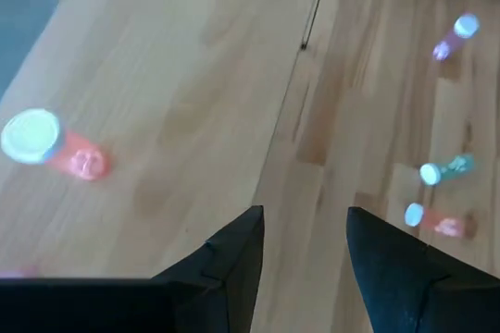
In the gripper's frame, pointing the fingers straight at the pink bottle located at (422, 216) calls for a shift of 6 inches right and 5 inches down.
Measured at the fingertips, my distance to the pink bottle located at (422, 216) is 12 inches.
